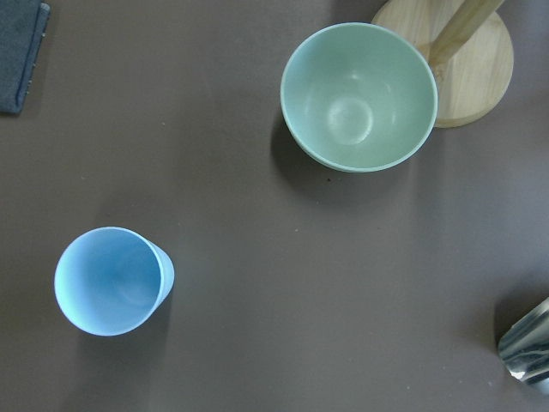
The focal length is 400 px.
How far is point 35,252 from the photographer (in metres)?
0.36

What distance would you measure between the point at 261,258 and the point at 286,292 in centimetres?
3.9

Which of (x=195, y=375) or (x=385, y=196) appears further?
(x=385, y=196)

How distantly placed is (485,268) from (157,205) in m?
0.32

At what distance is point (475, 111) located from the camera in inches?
15.28

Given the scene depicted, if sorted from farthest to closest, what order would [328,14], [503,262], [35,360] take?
1. [328,14]
2. [503,262]
3. [35,360]

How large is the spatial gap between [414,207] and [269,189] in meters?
0.14

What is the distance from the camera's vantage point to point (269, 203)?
37.8 cm

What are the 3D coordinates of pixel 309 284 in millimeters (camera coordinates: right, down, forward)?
(31, 74, 367)

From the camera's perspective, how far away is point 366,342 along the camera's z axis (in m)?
0.36

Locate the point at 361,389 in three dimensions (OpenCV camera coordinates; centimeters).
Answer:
(7.7, 16.5, 35.5)

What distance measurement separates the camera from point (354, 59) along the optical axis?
371 millimetres

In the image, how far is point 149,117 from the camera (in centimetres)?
38.7

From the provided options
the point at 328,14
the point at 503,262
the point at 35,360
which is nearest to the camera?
the point at 35,360

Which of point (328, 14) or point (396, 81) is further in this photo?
point (328, 14)

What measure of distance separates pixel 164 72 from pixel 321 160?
0.621 feet

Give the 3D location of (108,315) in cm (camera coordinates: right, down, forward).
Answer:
(-13.5, 8.9, 32.0)

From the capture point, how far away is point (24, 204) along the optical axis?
0.37 m

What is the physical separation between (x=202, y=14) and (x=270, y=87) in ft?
0.35

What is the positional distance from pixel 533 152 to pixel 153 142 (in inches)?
14.73

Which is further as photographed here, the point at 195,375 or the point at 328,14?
the point at 328,14

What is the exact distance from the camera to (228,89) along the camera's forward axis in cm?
39.4

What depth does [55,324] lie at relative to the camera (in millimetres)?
356
